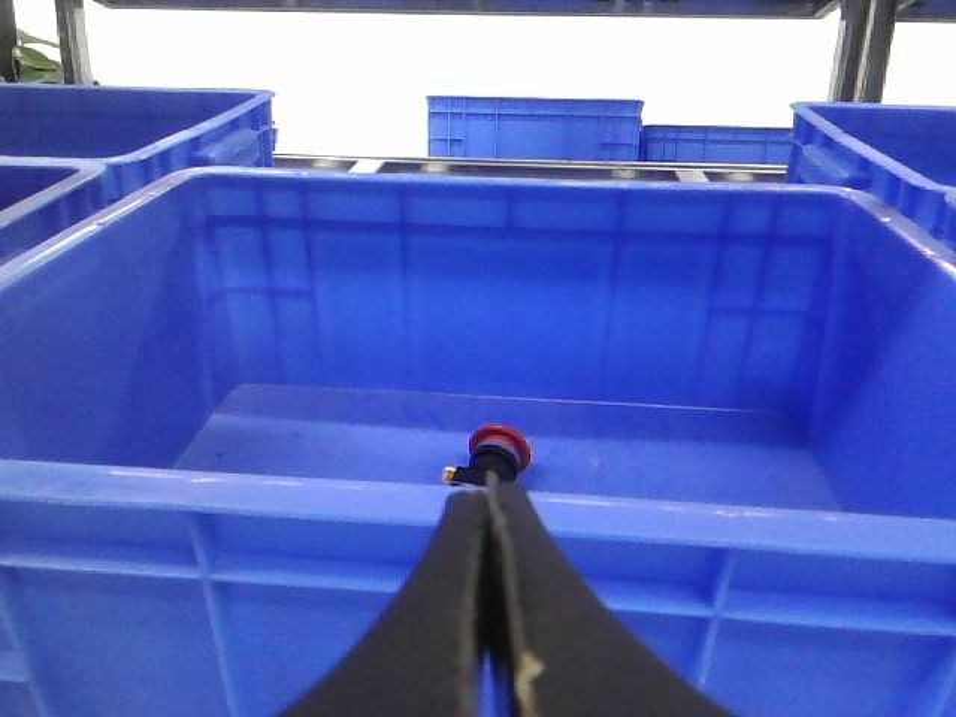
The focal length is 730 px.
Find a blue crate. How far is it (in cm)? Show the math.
Location: (502, 127)
Edges: (428, 126), (639, 130)
Size in the image = sqrt((639 - 428)**2 + (130 - 126)**2) = 211 px
True size ~ 42.1 cm
Distance = focal length * true size / size in the image = 730 * 42.1 / 211 = 145.7 cm
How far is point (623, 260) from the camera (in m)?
0.48
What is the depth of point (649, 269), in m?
0.48
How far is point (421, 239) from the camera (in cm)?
48.2
